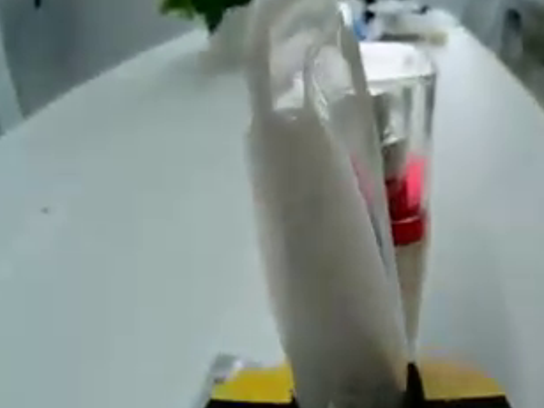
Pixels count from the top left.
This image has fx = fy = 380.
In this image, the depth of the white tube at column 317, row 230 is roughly 6 centimeters.
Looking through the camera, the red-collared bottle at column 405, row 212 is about 10 centimeters away.
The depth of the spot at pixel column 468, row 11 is 169 centimeters.
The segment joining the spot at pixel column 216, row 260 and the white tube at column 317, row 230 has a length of 23 centimeters.
